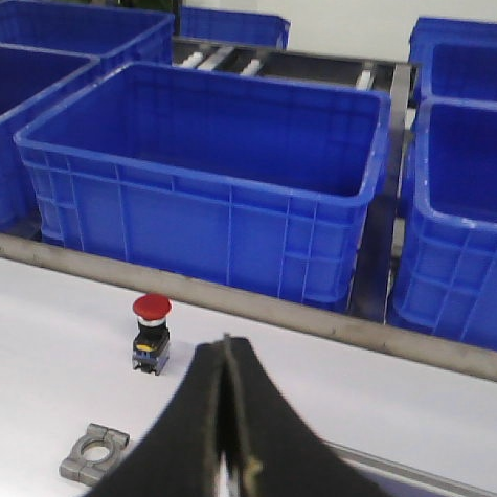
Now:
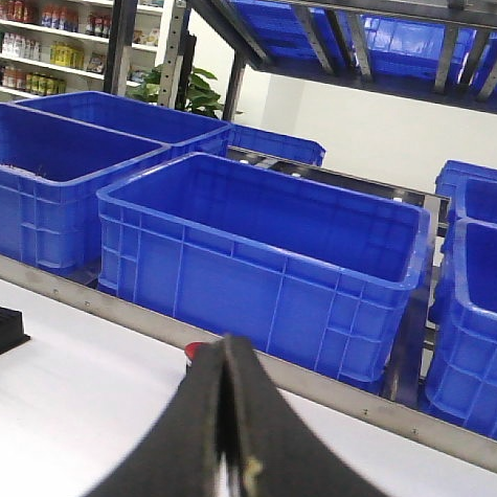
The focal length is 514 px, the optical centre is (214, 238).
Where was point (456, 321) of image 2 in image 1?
[418, 230]
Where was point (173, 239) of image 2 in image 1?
[107, 179]
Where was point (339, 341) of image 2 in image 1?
[299, 265]
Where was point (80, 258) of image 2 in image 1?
[20, 208]
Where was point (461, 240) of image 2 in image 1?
[425, 127]
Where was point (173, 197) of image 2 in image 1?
[112, 121]
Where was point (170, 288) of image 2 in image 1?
[117, 231]
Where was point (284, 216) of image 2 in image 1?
[237, 123]
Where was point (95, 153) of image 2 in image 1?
[21, 79]
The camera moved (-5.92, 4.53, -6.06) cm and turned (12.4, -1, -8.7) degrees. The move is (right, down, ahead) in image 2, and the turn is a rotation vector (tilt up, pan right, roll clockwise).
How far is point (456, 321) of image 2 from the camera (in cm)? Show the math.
Same point in image 1: (418, 230)
Lens distortion: small
Corrected for the turn = (418, 230) rotated by (-12.4, 1, 8.7) degrees = (424, 376)
Disparity in y = 376 - 321 = 55 px
Pixels from centre = 376 - 238 = 138 px
Depth = (focal length * move down - pixels from centre * move ahead) / disparity = (514 * 4.53 - 138 * (-6.06)) / 55 = (2328.42 - (-836.28)) / 55 = 3164.7 / 55 = 57.5 cm
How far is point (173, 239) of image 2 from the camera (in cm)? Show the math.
Same point in image 1: (107, 179)
Lens distortion: small
Corrected for the turn = (107, 179) rotated by (-12.4, 1, 8.7) degrees = (118, 276)
Disparity in x = 118 - 173 = -55 px
Pixels from centre = 118 - 214 = -96 px
Depth = (focal length * move right - pixels from centre * move ahead) / disparity = (514 * (-5.92) - (-96) * (-6.06)) / (-55) = (-3042.88 - 581.76) / (-55) = -3624.64 / (-55) = 65.9 cm
